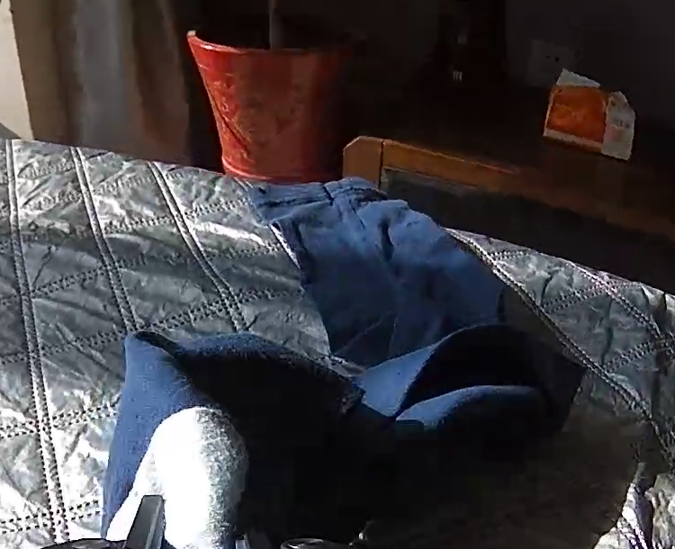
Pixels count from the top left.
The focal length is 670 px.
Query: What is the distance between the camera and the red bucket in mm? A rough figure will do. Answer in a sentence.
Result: It's about 862 millimeters away.
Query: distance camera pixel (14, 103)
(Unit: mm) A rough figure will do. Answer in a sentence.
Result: I'd say 980 millimeters.
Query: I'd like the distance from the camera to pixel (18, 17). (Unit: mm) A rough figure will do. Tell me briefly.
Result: Looks like 917 millimeters.
